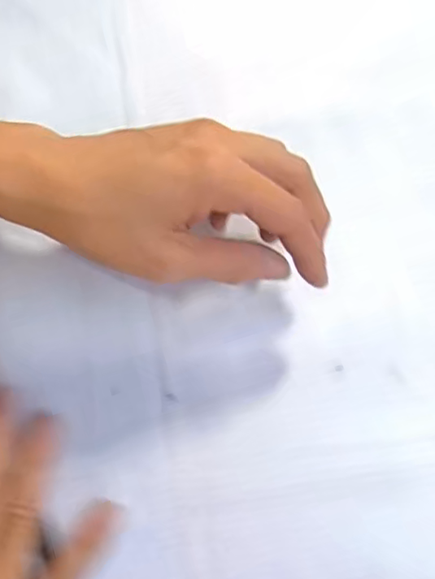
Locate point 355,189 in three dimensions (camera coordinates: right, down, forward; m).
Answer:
(0.072, -0.053, 0.314)

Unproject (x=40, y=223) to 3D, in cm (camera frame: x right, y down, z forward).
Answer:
(-7.3, -2.7, 22.8)

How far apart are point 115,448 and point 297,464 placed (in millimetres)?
86

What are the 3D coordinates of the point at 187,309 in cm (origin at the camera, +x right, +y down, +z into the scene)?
(-1.6, 1.0, 29.0)

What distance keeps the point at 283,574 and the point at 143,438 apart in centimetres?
8.7

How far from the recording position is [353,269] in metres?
0.31

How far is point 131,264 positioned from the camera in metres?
0.23

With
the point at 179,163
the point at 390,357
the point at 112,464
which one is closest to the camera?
the point at 179,163

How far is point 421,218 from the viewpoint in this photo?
0.32m

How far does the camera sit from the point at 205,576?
269 millimetres

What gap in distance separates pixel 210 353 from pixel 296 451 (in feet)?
0.20

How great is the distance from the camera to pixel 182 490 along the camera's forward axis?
0.27 meters

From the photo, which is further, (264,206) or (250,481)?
(250,481)

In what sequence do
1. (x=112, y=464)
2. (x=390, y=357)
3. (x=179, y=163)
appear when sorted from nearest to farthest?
(x=179, y=163)
(x=112, y=464)
(x=390, y=357)

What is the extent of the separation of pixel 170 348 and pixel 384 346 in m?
0.11

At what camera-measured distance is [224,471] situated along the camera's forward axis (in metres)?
0.28

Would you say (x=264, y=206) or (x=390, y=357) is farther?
(x=390, y=357)

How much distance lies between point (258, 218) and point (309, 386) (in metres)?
0.10

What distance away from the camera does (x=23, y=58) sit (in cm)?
30.7

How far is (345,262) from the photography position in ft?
1.00

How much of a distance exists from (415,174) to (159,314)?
158mm

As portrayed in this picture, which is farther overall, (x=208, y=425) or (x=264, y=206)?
(x=208, y=425)

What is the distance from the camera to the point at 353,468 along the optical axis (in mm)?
286
